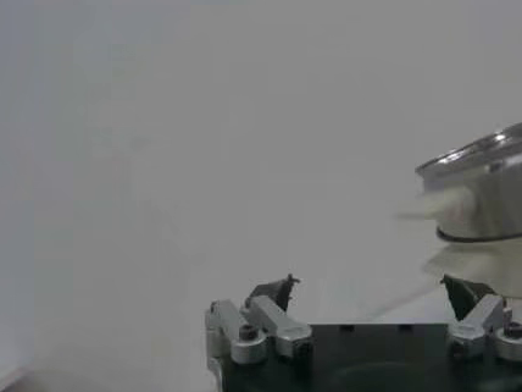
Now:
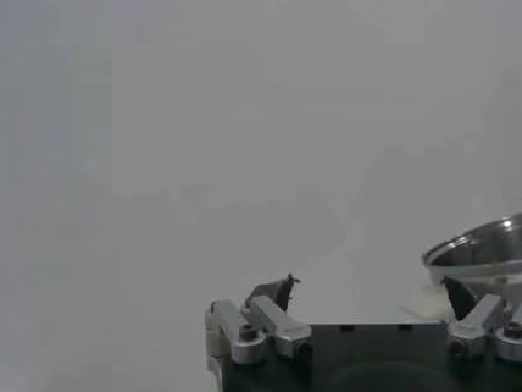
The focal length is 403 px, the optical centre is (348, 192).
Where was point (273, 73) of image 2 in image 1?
[244, 10]
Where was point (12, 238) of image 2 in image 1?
out of view
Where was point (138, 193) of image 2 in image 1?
[114, 144]
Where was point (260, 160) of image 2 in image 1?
[238, 102]
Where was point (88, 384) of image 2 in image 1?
[85, 340]
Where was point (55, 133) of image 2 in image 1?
[16, 86]
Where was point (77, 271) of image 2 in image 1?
[59, 229]
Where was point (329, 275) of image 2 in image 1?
[319, 214]
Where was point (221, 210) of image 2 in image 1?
[202, 156]
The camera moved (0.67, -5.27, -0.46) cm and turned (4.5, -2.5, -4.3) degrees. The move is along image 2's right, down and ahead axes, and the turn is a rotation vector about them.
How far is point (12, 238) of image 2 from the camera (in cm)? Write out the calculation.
Same point in image 1: out of view, so can't triangulate
Depth by eye ≈ 61.7 cm
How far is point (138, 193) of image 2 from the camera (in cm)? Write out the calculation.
Same point in image 1: (114, 144)
Lens distortion: small
Without the rotation = (114, 144) rotated by (-4.5, 2.5, 4.3) degrees = (142, 160)
Shift in y = 160 − 193 = -33 px
Pixels from centre = 160 − 192 = -32 px
Depth = (focal length × move down − pixels from centre × move ahead) ÷ shift = (403 × (-5.27) − (-32) × (-0.46)) ÷ (-33) = (-2123.81 − 14.72) ÷ (-33) = -2138.53 ÷ (-33) = 64.8 cm
